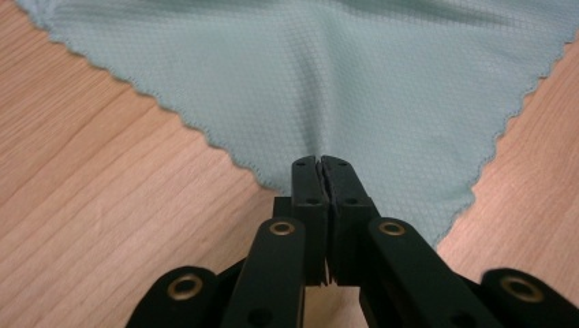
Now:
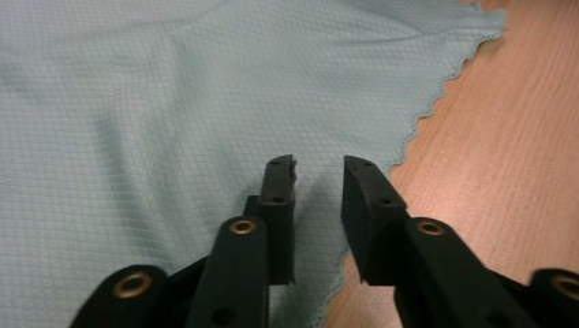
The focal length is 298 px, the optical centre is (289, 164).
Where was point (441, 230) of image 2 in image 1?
on the gripper
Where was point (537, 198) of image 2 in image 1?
out of view
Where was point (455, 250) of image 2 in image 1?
on the gripper
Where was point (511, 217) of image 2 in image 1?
out of view
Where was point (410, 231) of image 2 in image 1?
on the gripper
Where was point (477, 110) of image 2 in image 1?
out of view
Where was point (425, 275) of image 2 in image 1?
on the gripper
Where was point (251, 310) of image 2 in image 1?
on the gripper
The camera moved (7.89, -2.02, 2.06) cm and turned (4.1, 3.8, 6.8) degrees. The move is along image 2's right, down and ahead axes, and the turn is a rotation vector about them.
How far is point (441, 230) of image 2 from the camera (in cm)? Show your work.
Match in image 1: it moves with the camera, so can't triangulate
Depth ≈ 6.7 cm
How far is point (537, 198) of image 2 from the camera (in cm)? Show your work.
Match in image 1: out of view, so can't triangulate
Depth ≈ 11.8 cm
